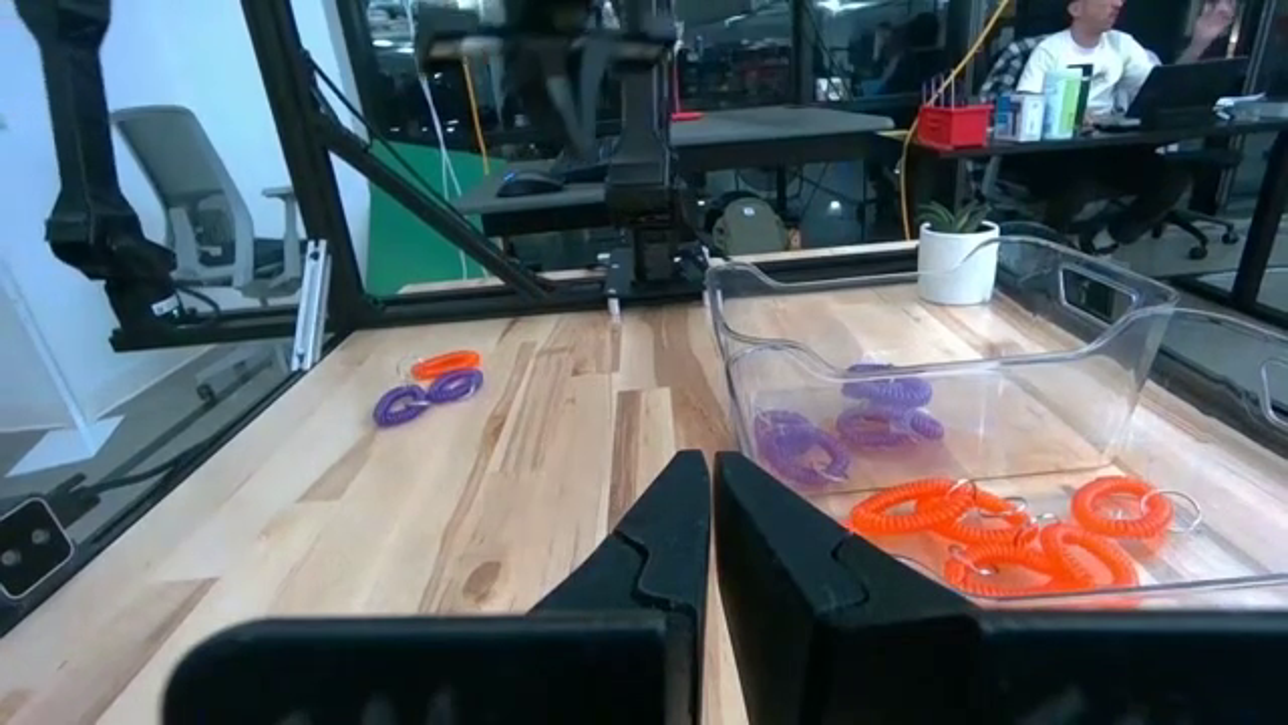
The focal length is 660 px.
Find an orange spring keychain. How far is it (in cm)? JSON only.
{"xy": [940, 496], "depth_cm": 36.0}
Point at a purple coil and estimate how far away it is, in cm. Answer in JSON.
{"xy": [896, 391], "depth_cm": 36.0}
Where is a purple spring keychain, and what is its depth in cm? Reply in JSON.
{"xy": [789, 436], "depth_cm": 38.0}
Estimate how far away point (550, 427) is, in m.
0.502
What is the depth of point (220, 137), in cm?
295.6
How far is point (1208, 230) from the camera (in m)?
3.094
